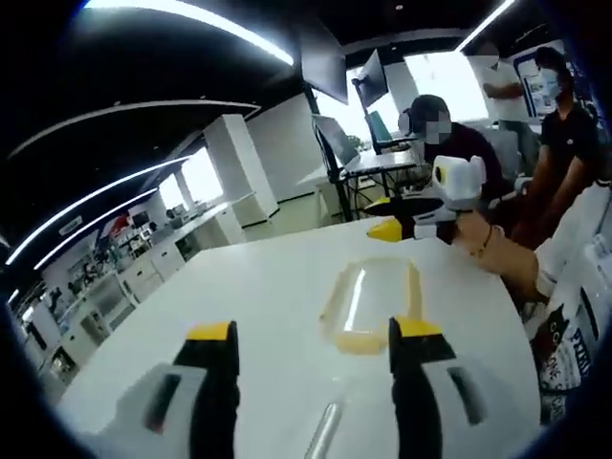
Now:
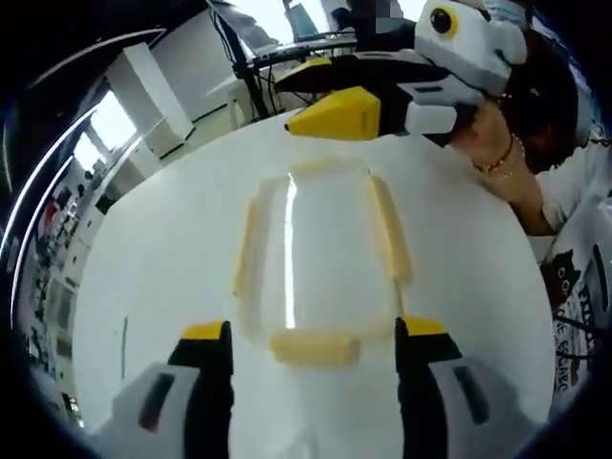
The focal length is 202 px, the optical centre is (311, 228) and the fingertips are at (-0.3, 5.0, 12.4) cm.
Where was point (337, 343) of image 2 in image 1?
[369, 339]
